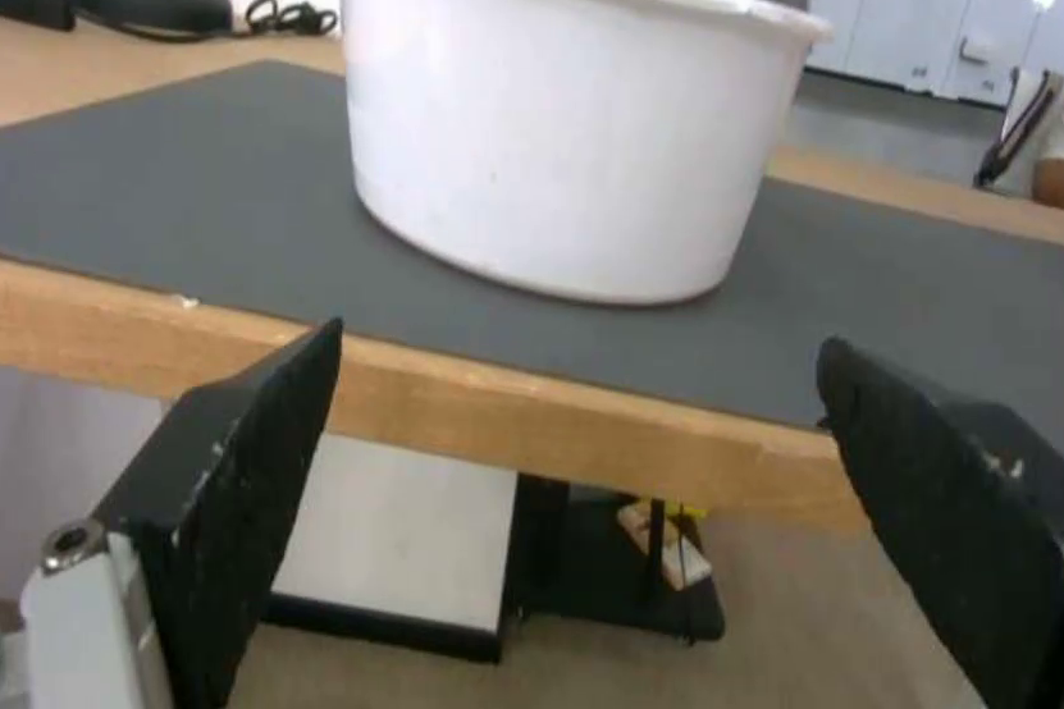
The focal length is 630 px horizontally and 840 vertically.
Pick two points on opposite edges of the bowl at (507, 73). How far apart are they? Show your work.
Physical span ≈ 18.2 cm
Edge pixels: (340, 2), (760, 182)
Apparent span = √((760 − 340)² + (182 − 2)²) = 457 px
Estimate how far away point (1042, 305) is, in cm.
39.5
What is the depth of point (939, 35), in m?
2.746
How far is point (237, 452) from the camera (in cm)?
9.4
